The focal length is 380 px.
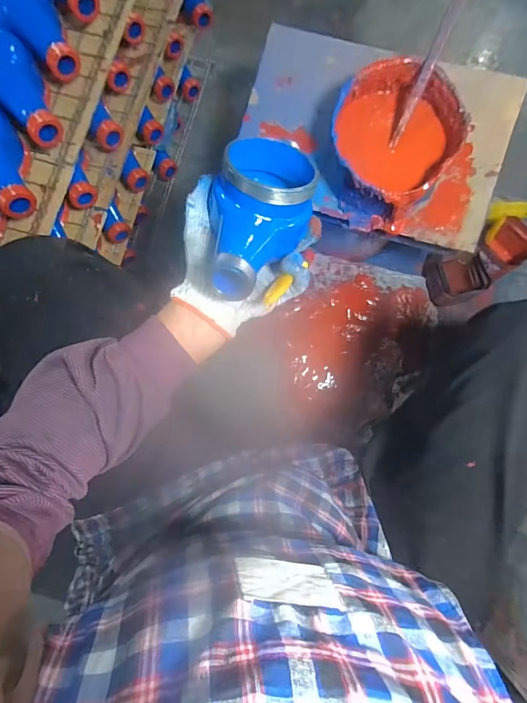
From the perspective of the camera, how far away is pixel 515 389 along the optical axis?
0.311 meters

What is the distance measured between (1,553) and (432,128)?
0.625m

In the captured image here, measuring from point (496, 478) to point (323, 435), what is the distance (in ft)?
1.302

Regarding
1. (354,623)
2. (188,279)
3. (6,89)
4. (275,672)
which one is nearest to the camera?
(275,672)

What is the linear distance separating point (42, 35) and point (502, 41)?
916 mm

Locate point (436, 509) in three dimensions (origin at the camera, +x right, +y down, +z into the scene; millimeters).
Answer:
(156, 143, 344)

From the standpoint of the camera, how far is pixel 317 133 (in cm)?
56.9

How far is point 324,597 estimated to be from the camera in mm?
210

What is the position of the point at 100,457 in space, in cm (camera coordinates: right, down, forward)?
(-13.6, 8.8, 31.8)

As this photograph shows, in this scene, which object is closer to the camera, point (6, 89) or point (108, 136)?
point (6, 89)

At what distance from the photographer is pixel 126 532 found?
374mm

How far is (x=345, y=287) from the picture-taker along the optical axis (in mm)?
761

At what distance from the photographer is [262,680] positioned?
0.151 metres

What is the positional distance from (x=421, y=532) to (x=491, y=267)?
21.65 inches

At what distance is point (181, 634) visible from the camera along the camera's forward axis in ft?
0.575

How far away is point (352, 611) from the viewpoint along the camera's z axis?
205 mm

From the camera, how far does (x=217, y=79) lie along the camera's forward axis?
86.1 centimetres

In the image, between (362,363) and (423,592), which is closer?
(423,592)

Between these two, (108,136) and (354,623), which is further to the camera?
(108,136)

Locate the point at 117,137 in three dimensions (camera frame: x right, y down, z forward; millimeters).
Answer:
(-223, -328, 583)

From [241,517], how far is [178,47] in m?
0.807

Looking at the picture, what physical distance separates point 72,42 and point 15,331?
474 millimetres

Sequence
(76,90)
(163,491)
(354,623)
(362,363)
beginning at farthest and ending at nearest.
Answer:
(362,363) > (76,90) > (163,491) > (354,623)
